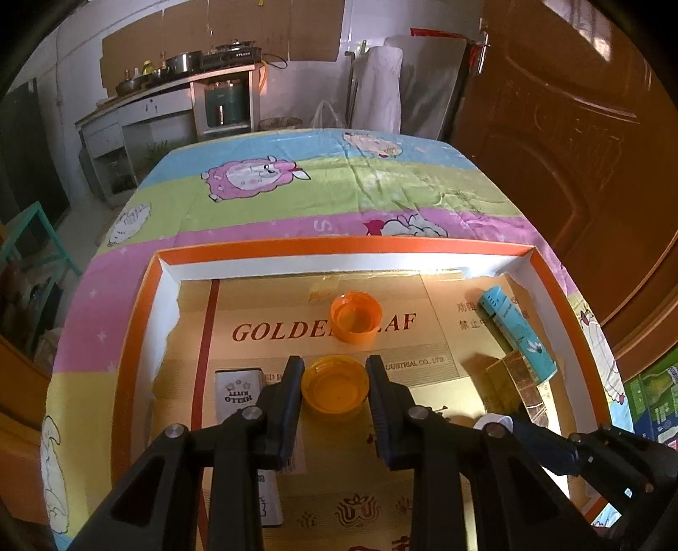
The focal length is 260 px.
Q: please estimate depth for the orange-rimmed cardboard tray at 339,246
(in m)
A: 0.161
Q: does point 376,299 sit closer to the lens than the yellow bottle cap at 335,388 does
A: no
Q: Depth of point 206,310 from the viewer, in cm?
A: 15.5
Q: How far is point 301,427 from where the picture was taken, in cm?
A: 11.6
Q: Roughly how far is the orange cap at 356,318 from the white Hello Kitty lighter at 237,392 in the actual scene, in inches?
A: 3.1
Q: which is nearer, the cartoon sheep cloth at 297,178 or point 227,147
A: cartoon sheep cloth at 297,178
